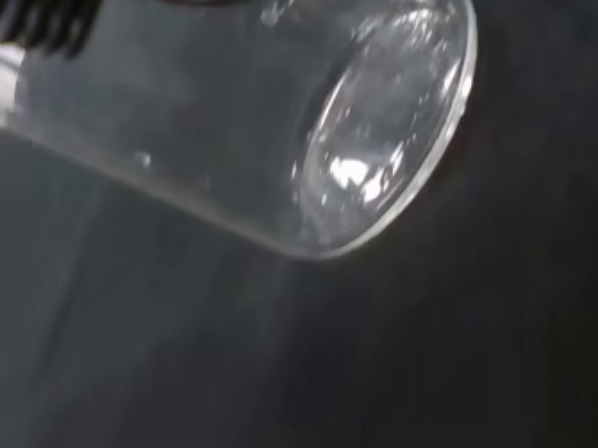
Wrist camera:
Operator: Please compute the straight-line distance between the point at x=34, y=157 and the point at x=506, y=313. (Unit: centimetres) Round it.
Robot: Close to 34 cm.
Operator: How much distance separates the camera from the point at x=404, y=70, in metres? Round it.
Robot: Close to 0.21 m.
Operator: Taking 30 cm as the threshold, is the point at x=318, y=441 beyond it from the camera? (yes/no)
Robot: No.
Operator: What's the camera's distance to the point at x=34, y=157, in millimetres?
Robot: About 463 mm from the camera.
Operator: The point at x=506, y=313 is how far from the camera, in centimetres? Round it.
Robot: Roughly 16 cm from the viewpoint.
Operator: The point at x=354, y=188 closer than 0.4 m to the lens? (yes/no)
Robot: Yes.
